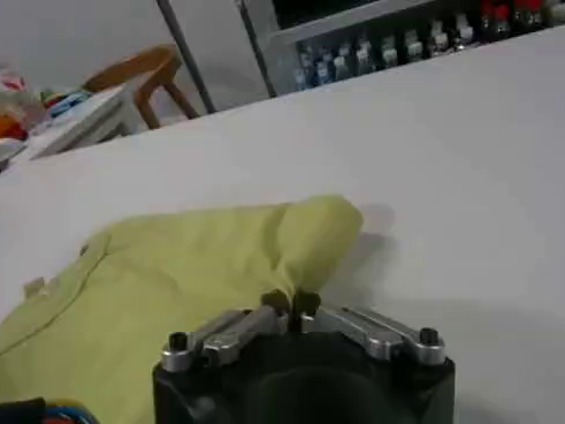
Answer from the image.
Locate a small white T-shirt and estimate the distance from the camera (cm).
This photo doesn't show any small white T-shirt.
how far between pixel (258, 93) and pixel (257, 173)
Reply in plain English.
Roughly 169.2 cm.
Any T-shirt in view? Answer yes or no.
yes
